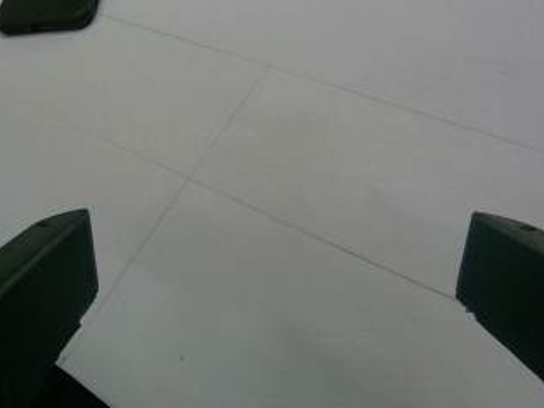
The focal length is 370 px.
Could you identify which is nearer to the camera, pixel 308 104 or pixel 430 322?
pixel 430 322

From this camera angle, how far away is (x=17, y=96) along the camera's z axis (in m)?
0.237

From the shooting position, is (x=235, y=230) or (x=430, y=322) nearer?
(x=430, y=322)

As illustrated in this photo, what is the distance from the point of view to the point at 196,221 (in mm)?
190

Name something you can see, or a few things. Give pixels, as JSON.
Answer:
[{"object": "phone", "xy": [41, 16]}]

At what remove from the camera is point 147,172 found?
20.5 cm

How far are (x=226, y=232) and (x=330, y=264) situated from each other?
53 mm

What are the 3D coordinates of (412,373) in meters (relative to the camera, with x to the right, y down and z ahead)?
(0.057, 0.069, 0.155)

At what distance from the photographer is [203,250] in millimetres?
183

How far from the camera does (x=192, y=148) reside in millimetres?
210

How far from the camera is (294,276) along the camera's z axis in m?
0.175

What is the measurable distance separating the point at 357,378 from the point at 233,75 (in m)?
0.182

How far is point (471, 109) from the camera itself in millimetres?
212

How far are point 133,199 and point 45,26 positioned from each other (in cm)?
17.1

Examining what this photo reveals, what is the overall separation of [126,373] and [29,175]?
131 millimetres

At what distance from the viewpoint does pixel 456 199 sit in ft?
0.618

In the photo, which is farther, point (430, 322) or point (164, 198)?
point (164, 198)

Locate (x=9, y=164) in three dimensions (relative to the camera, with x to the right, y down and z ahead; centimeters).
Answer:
(-16.1, -2.4, 21.2)
